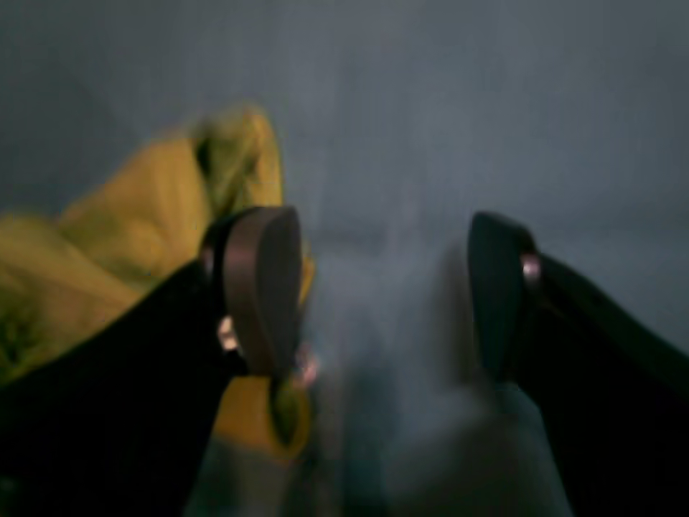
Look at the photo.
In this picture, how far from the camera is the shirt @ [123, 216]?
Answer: 15.8 centimetres
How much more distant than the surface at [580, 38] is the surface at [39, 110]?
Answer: 20.1 centimetres
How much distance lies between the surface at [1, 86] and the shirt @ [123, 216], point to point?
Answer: 32.1 centimetres
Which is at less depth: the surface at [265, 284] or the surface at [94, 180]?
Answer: the surface at [265, 284]
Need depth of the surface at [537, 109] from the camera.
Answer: 12.5 centimetres
